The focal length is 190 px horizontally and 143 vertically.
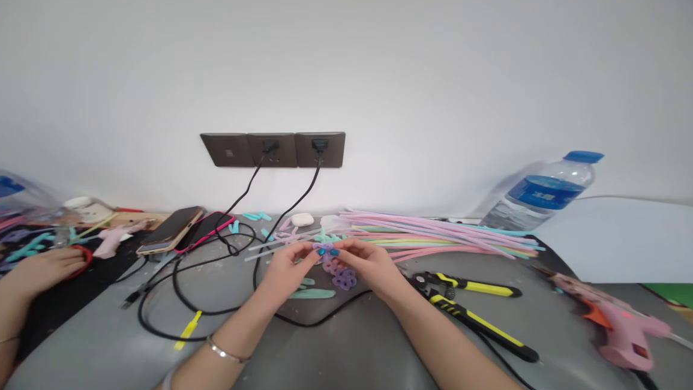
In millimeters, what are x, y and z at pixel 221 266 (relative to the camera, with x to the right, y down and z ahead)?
(-237, 182, 308)

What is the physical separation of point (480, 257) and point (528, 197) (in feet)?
0.525

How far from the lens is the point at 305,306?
0.273 metres

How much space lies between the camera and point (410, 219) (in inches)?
16.10

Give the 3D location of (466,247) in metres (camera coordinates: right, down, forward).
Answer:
(0.209, 0.127, 0.386)

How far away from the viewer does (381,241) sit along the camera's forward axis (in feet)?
1.289

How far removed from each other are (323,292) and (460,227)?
0.949ft

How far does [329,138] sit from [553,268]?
0.491 meters

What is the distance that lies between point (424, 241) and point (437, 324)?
0.180 metres

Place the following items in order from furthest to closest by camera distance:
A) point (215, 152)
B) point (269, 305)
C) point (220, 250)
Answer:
point (220, 250), point (215, 152), point (269, 305)

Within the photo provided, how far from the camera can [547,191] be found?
1.191 ft

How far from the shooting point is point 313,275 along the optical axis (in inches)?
12.44

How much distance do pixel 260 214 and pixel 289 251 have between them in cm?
22.4

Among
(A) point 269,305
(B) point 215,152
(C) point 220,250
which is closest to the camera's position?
(A) point 269,305

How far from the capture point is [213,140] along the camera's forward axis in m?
0.298

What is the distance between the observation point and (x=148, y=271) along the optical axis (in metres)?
0.284

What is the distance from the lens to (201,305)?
0.243 meters

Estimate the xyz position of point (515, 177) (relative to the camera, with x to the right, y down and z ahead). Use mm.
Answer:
(294, -40, 411)

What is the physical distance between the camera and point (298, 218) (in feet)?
1.363

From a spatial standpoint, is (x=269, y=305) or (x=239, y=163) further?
(x=239, y=163)

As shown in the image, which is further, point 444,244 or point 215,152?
point 444,244

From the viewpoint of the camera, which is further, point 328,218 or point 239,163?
point 328,218

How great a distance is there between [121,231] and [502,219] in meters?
0.848
